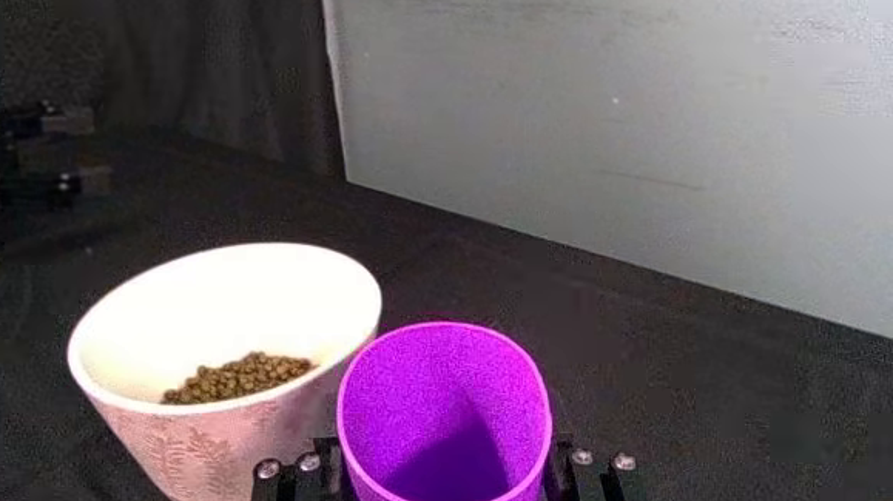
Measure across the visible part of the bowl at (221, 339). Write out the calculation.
Actual size ≈ 12.8 cm
Edge pixels: (129, 454), (321, 247)
Size in pixels = √((321 − 129)² + (454 − 247)²) = 282 px
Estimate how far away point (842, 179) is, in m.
0.58
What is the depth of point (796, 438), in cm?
28.6
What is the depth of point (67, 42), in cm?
80.6
